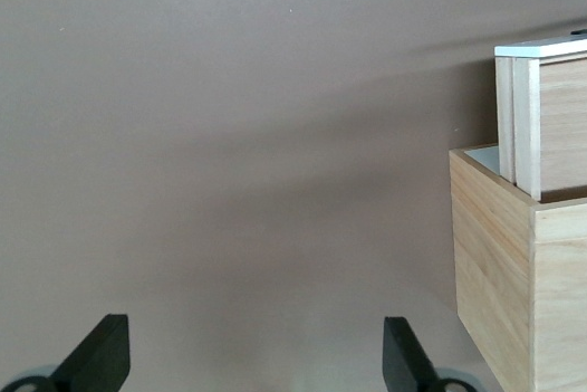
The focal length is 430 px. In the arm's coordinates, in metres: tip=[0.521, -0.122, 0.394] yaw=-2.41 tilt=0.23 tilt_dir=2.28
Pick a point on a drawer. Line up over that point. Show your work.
Drawer: pixel (584, 113)
Spot straight below the gripper: (277, 114)
Gap right in the image ≈ 0.296 m
Gap up in the image ≈ 0.023 m
Image right, in the arm's axes = (cos(yaw), sin(yaw)) = (cos(-2.41), sin(-2.41)) = (-0.744, -0.668)
Image up, in the arm's axes = (-sin(yaw), cos(yaw)) = (0.668, -0.744)
Move = gap right · image right + gap up · image up = 0.296 · (-0.744, -0.668) + 0.023 · (0.668, -0.744) = (-0.205, -0.215) m
Goal = tip + move = (0.521, -0.122) + (-0.205, -0.215) = (0.316, -0.337) m
Length of the move = √((-0.205)² + (-0.215)²) = 0.297 m
Lined up before moving (within 0.02 m)? 0.297 ≥ 0.02, so no
